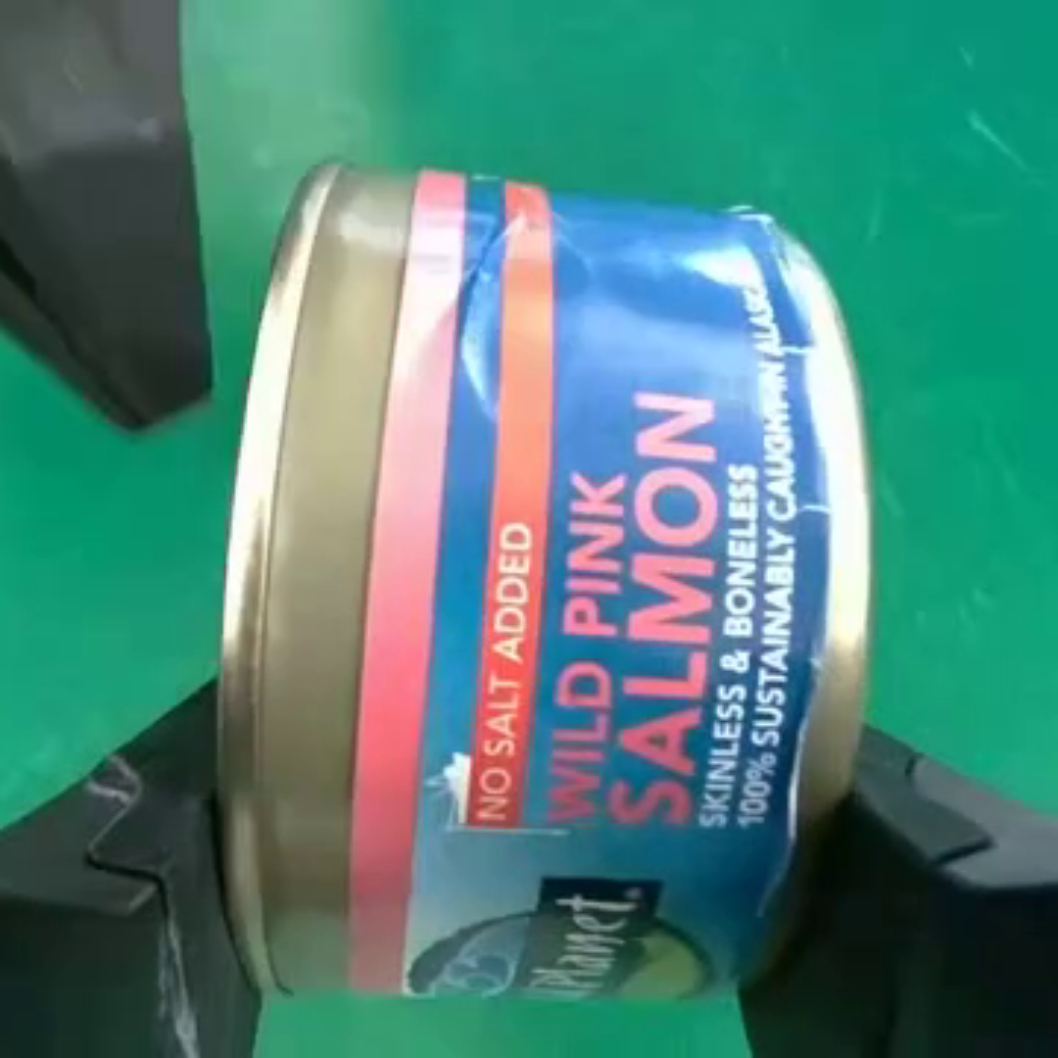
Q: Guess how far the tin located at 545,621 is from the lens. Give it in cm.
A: 6.9
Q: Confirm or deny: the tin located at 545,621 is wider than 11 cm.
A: no
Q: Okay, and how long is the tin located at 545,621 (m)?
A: 0.070
